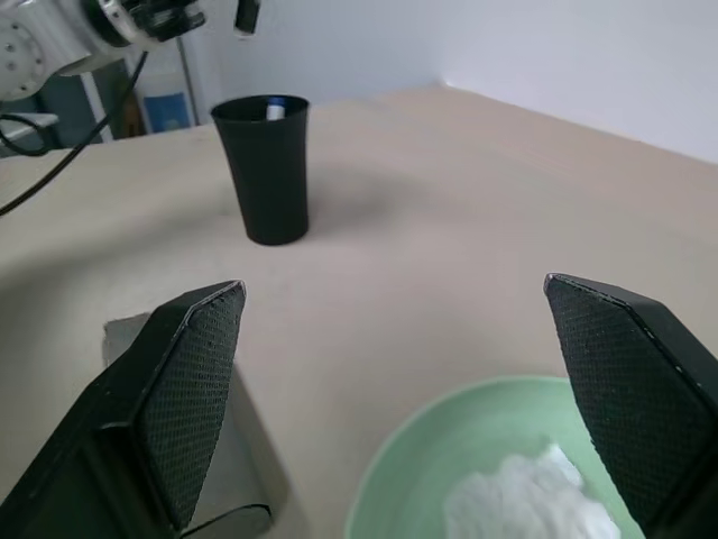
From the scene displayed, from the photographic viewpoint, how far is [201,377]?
0.076m

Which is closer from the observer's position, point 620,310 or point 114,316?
point 620,310

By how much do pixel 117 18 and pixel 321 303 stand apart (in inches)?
9.72

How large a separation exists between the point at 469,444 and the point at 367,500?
58 millimetres

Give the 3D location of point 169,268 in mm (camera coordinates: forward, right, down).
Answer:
(375, -156, 0)

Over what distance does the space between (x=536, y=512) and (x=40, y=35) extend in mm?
419

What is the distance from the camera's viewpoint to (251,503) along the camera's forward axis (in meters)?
0.200

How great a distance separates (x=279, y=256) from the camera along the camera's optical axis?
0.386 metres

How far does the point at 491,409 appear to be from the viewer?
0.730 feet

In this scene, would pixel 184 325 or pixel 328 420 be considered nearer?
pixel 184 325

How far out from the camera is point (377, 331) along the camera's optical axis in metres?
0.301

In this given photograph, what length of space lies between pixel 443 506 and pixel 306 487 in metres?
0.064

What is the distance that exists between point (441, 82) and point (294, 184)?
69.9cm

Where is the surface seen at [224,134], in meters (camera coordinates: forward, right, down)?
(0.338, -0.098, -0.103)

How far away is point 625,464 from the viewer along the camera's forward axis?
7.3 cm

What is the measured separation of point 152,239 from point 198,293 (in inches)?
14.40

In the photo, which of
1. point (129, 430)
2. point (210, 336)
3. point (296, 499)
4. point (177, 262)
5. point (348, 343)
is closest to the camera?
point (129, 430)

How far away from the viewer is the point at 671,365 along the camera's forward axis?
0.204 ft

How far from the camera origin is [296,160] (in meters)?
0.364

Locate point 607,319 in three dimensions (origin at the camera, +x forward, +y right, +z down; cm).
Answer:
(7.8, 4.5, 0.9)

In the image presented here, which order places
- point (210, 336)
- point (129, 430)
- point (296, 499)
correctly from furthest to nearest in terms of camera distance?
point (296, 499), point (210, 336), point (129, 430)

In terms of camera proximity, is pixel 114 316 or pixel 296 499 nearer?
pixel 296 499

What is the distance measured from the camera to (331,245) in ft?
1.303
